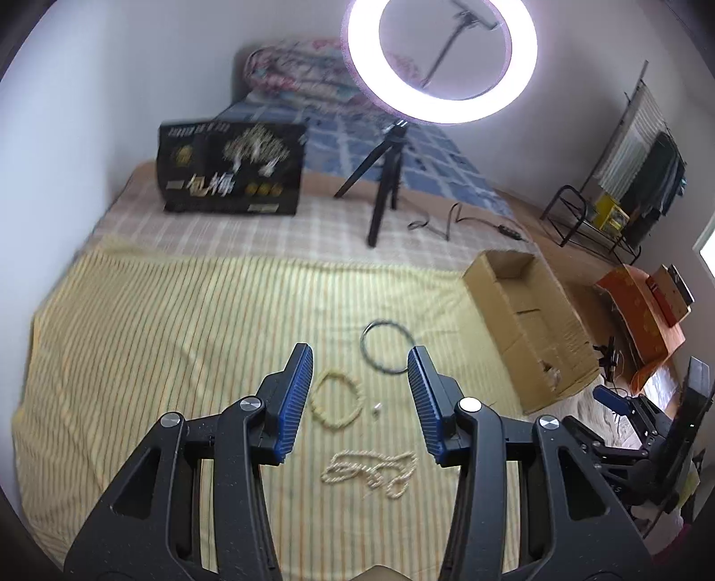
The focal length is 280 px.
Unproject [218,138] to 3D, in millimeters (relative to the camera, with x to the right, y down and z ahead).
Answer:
(-202, -208, 321)

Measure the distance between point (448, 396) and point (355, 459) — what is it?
7.67 inches

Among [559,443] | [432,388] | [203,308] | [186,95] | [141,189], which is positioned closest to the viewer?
[559,443]

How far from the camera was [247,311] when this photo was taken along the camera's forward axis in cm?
29.7

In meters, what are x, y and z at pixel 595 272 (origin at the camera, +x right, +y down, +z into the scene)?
(1.805, -0.073, 1.526)

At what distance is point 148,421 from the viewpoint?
181 millimetres

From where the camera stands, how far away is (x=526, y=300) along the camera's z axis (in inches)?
17.43

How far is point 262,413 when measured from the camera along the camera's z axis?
70 mm

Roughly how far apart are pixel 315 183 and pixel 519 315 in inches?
17.81

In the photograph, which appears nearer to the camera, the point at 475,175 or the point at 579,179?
the point at 475,175

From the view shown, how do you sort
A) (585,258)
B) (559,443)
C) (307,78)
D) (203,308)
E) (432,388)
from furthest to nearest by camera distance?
(585,258)
(307,78)
(203,308)
(432,388)
(559,443)

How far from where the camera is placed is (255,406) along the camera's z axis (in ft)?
0.230

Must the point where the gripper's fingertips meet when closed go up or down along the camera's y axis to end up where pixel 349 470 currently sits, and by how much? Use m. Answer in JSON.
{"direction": "down", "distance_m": 0.142}

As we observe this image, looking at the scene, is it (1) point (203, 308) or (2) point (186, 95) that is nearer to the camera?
(1) point (203, 308)

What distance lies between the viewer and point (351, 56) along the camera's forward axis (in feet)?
0.855

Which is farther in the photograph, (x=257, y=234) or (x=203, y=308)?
(x=257, y=234)

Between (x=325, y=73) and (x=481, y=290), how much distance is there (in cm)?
96.6

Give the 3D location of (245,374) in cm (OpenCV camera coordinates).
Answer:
(-11.4, 9.3, 25.0)

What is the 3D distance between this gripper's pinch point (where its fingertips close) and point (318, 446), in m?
0.157

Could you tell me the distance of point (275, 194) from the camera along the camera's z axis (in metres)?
0.393

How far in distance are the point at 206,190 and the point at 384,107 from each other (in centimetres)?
29.2

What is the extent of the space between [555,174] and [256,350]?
93.34 inches

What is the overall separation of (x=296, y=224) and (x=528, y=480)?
1.396ft

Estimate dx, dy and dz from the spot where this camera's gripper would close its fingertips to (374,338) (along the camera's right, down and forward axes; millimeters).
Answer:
(19, 32, 191)

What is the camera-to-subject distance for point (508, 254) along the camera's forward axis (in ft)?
1.406

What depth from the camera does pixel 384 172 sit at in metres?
0.400

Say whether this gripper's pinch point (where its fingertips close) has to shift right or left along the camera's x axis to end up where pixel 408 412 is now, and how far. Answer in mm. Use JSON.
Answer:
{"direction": "right", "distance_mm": 53}
